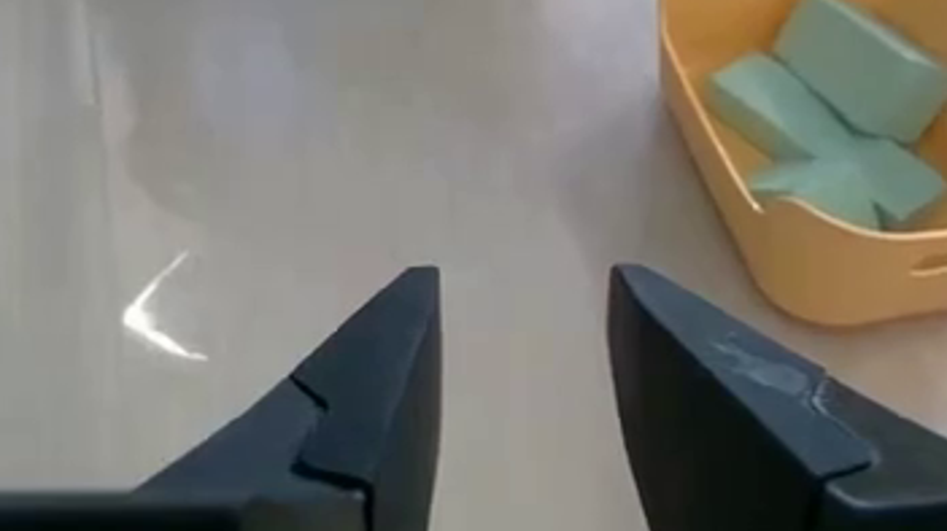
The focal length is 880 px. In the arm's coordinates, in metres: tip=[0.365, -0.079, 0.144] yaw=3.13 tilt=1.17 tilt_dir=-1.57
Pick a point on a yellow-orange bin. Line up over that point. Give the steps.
Yellow-orange bin: at (867, 273)
Where the gripper would land: below the image
Offset right in the image ≈ 0.102 m
Offset up in the image ≈ 0.091 m
Image right, in the arm's axes = (cos(yaw), sin(yaw)) = (cos(3.13), sin(3.13)) = (-1.000, 0.012)
Image up, in the arm's axes = (-sin(yaw), cos(yaw)) = (-0.012, -1.000)
Move = offset right * image right + offset up * image up = 0.102 * (-1.000, 0.012) + 0.091 * (-0.012, -1.000) = (-0.103, -0.090) m
Goal = tip + move = (0.365, -0.079) + (-0.103, -0.090) = (0.262, -0.169) m
Distance to move = sqrt((-0.103)^2 + (-0.090)^2) = 0.137 m
Lined up already (within 0.02 m)? 0.137 >= 0.02, so no
